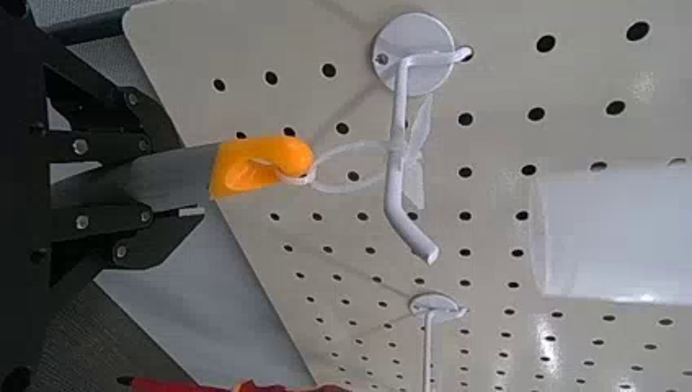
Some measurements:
The actual distance between the white hook at pixel (397, 173) and the spot at pixel (155, 18) is close to 14 cm.
Between the white hook at pixel (397, 173) and the spot at pixel (669, 23), the greater distance from the camera belongs to the spot at pixel (669, 23).
The direct distance between the spot at pixel (206, 316) and the spot at pixel (178, 66) works out to 31 cm.
